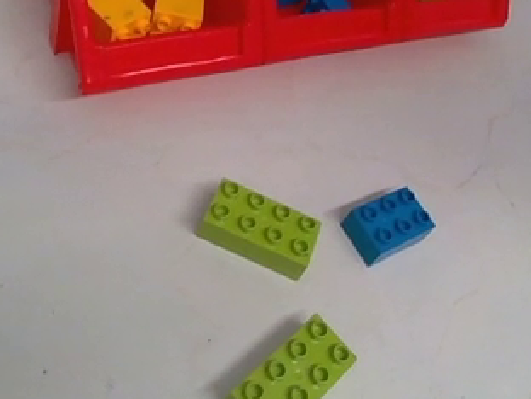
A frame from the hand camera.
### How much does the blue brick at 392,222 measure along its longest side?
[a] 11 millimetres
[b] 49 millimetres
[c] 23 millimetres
b

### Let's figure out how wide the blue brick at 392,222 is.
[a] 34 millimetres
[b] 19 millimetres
a

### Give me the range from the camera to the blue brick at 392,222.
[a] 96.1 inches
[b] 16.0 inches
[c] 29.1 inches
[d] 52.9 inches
b

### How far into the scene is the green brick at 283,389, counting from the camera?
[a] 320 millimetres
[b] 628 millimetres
a

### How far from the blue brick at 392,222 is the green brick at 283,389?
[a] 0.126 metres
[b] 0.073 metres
a

